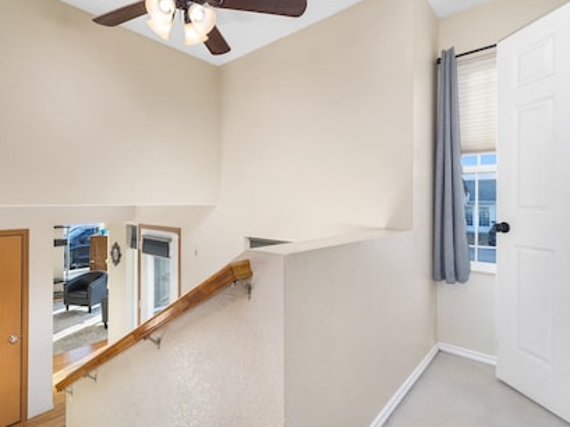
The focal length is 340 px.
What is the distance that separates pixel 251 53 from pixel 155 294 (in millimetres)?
3889

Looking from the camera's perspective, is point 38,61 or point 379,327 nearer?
point 379,327

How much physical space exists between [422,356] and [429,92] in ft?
6.27

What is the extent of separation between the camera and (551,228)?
6.11 ft

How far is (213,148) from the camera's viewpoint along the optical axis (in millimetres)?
3765

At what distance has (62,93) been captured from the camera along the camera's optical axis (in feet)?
8.29

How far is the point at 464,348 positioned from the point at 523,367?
1.94 ft

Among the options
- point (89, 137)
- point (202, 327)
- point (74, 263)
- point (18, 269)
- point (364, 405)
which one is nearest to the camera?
point (202, 327)

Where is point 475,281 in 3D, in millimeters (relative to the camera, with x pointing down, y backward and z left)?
(499, -2627, -1409)

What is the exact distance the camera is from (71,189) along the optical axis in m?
2.63

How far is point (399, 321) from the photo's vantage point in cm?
203

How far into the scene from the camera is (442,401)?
2.03 metres

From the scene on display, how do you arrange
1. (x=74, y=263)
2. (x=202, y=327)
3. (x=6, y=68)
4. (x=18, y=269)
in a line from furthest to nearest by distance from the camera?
(x=74, y=263)
(x=18, y=269)
(x=6, y=68)
(x=202, y=327)

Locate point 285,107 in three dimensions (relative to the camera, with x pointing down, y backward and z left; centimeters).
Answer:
(-101, -317, 2)

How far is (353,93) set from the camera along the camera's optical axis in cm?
264

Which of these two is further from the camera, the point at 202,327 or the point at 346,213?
the point at 346,213

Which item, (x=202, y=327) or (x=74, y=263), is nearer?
(x=202, y=327)

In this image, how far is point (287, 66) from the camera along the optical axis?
3.14 metres

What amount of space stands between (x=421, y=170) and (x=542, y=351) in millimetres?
1240

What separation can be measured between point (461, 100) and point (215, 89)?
2495mm

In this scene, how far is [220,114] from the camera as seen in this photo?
379 cm

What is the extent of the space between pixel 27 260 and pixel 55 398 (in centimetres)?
183

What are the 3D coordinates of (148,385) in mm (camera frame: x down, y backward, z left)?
(868, -1715, 700)
